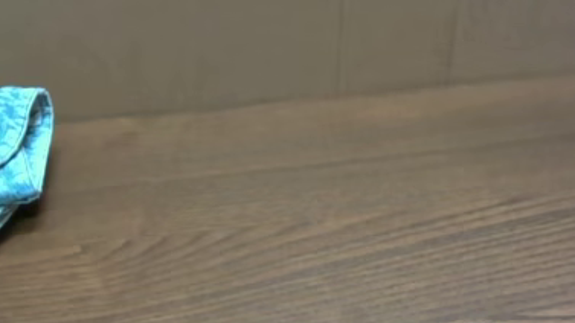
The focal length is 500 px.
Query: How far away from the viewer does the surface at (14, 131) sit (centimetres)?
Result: 42.0 centimetres.
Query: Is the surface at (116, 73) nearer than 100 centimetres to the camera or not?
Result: Yes.
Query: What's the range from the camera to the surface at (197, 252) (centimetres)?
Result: 37.9 centimetres.
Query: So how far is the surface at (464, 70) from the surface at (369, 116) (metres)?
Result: 0.166 metres.
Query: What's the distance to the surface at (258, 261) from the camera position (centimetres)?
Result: 37.0 centimetres.
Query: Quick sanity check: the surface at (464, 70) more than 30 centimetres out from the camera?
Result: Yes.
